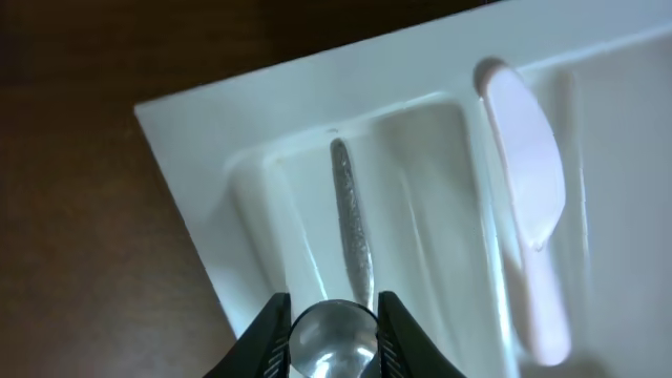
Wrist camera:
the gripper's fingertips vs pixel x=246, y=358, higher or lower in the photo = higher
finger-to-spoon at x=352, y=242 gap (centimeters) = 7
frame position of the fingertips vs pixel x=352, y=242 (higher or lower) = lower
